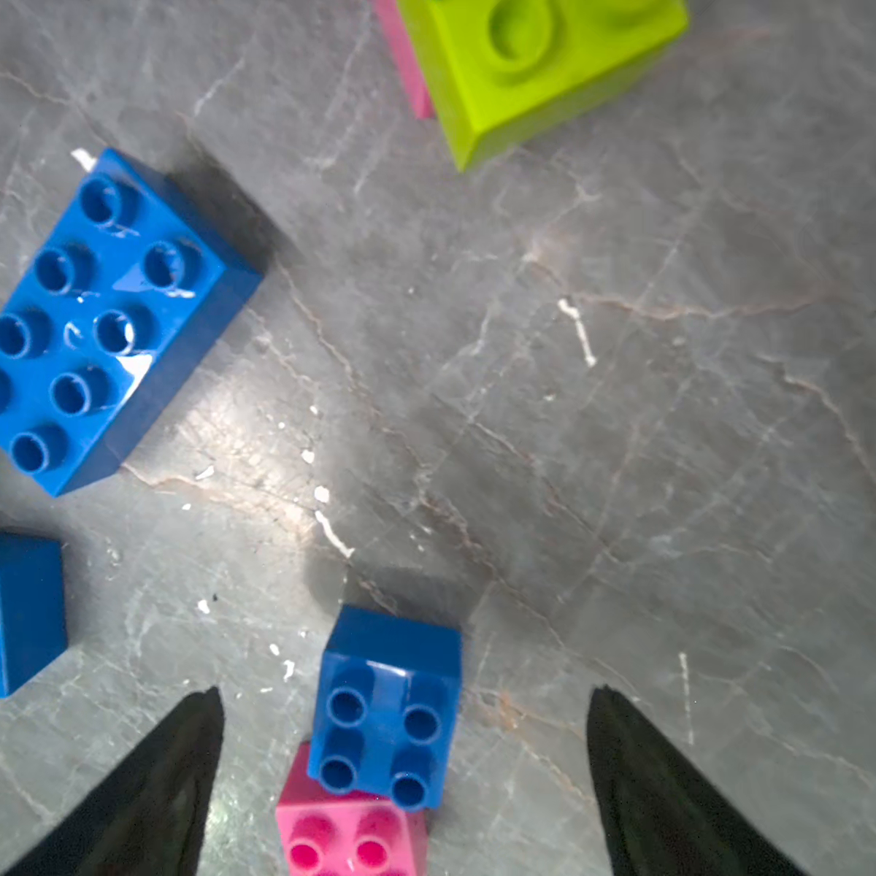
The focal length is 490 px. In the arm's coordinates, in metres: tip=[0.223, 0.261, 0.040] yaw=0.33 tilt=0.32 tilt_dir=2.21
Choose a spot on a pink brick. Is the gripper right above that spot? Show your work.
Pink brick: at (349, 834)
Going straight down, the gripper lands at: (416, 683)
Offset right in the image ≈ -0.016 m
Offset up in the image ≈ -0.039 m
Image right, in the arm's axes = (cos(yaw), sin(yaw)) = (cos(0.33), sin(0.33)) = (0.946, 0.324)
Image up, in the arm's axes = (-sin(yaw), cos(yaw)) = (-0.324, 0.946)
Move = offset right · image right + offset up · image up = -0.016 · (0.946, 0.324) + (-0.039) · (-0.324, 0.946) = (-0.003, -0.042) m
Goal = tip + move = (0.223, 0.261) + (-0.003, -0.042) = (0.220, 0.219) m
Length of the move = √((-0.003)² + (-0.042)²) = 0.042 m
Lined up (within 0.02 m)? 0.042 ≥ 0.02, so no
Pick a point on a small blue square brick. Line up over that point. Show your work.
Small blue square brick: at (393, 664)
Going straight down, the gripper lands at: (416, 683)
Offset right in the image ≈ -0.004 m
Offset up in the image ≈ 0.003 m
Image right, in the arm's axes = (cos(yaw), sin(yaw)) = (cos(0.33), sin(0.33)) = (0.946, 0.324)
Image up, in the arm's axes = (-sin(yaw), cos(yaw)) = (-0.324, 0.946)
Move = offset right · image right + offset up · image up = -0.004 · (0.946, 0.324) + 0.003 · (-0.324, 0.946) = (-0.005, 0.002) m
Goal = tip + move = (0.223, 0.261) + (-0.005, 0.002) = (0.218, 0.263) m
Length of the move = √((-0.005)² + 0.002²) = 0.005 m
Lined up before the move (within 0.02 m)? 0.005 < 0.02, so yes
